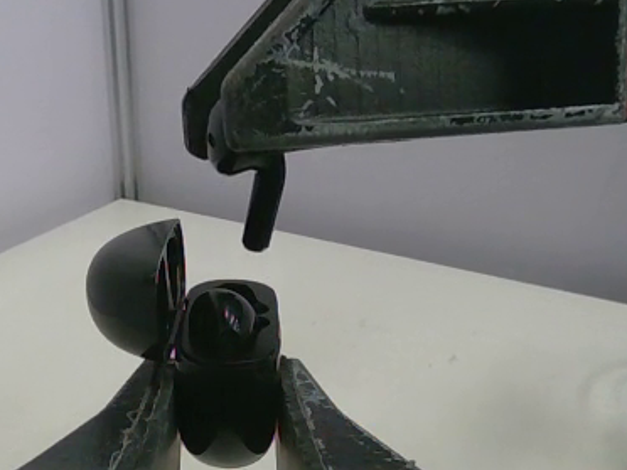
- I'm trying to figure out how much farther back pixel (358,216) is than pixel (290,96). Any idea?
A. 34.5 cm B. 75.0 cm
- B.
- how far away is the black earbud at pixel (263,208) from the camera in this shot
A. 13.9 cm B. 28.6 cm
- A.
- the depth at the charging case at pixel (228,325)?
A. 3.5 cm B. 1.9 cm C. 6.5 cm D. 12.2 cm
- D.
- depth of pixel (432,411)
A. 27.3 cm B. 53.1 cm
- B.
- Distance of pixel (398,41) from the lens?
A. 26.3 cm B. 13.1 cm
- B.
- How far does pixel (469,42) lie from the point of view of this shot?
A. 6.3 cm B. 13.6 cm C. 2.9 cm
- B.
- From this vantage point, how far off is pixel (310,108)?
A. 6.3 cm B. 12.6 cm C. 8.9 cm D. 17.7 cm
- B.
